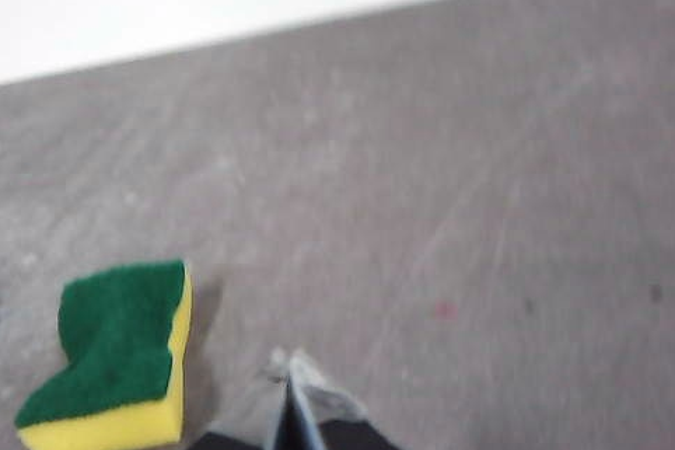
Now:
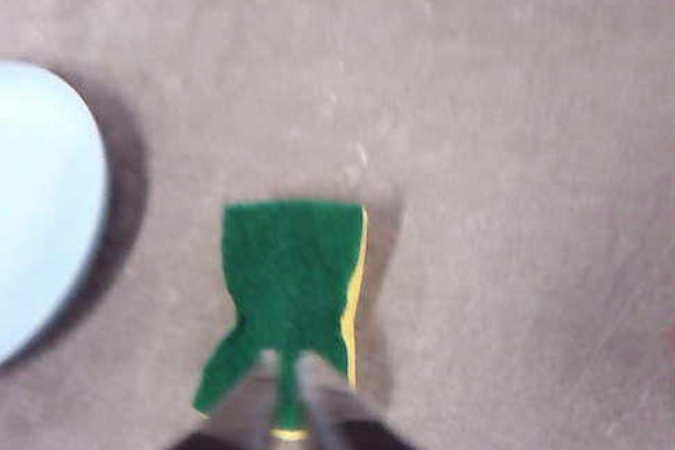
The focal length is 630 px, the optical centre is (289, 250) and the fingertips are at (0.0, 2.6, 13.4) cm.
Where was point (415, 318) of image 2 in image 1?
[236, 349]
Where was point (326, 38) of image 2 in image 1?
[160, 214]
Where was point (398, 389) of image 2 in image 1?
[223, 399]
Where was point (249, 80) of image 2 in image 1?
[96, 246]
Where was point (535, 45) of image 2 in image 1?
[309, 193]
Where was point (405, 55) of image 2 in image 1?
[220, 212]
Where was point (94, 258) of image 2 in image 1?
out of view
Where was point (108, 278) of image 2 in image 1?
out of view
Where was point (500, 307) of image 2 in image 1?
[305, 325]
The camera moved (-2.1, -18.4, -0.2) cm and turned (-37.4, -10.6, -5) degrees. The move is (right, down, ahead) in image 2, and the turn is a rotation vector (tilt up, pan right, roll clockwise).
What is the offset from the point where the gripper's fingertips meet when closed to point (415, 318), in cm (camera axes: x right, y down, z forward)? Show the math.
Match in image 1: (236, 349)
Lens distortion: small
With the camera's turn undone = (236, 349) rotated by (37.4, 10.6, 5) degrees = (369, -93)
Disparity in y = -93 - 318 = -411 px
Pixels from centre = -93 - 250 = -343 px
Depth = (focal length * move down - pixels from centre * move ahead) / disparity = (630 * (-18.4) - (-343) * (-0.2)) / (-411) = (-11592 - 68.6) / (-411) = -11660.6 / (-411) = 28.4 cm
Right of the camera = (x - centre x) * depth / focal length = (415 - 289) * 28.4 / 630 = 5.7 cm
Down from the camera = (y - centre y) * depth / focal length = (318 - 250) * 28.4 / 630 = 3.1 cm
Offset = (right, down, depth) - fingertips = (5.7, 3.1, 28.4) - (0.0, 2.6, 13.4) = (5.7, 0.5, 15.0) cm
Between the fingers? no
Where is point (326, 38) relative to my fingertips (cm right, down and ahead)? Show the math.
Match in image 1: (160, 214)
Lens distortion: small
With the camera's turn undone = (160, 214) rotated by (37.4, 10.6, 5) degrees = (288, -295)
Disparity in y = -295 - 38 = -333 px
Pixels from centre = -295 - 250 = -545 px
Depth = (focal length * move down - pixels from centre * move ahead) / disparity = (630 * (-18.4) - (-545) * (-0.2)) / (-333) = (-11592 - 109) / (-333) = -11701 / (-333) = 35.1 cm
Right of the camera = (x - centre x) * depth / focal length = (326 - 289) * 35.1 / 630 = 2.1 cm
Down from the camera = (y - centre y) * depth / focal length = (38 - 250) * 35.1 / 630 = -11.8 cm
Offset = (right, down, depth) - fingertips = (2.1, -11.8, 35.1) - (0.0, 2.6, 13.4) = (2.1, -14.4, 21.7) cm
Between the fingers? no
